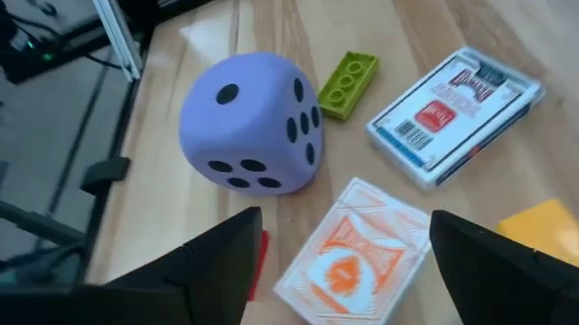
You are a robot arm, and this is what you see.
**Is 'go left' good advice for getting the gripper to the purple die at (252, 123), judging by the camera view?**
yes

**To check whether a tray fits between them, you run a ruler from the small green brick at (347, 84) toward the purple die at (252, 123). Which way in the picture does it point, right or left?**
left

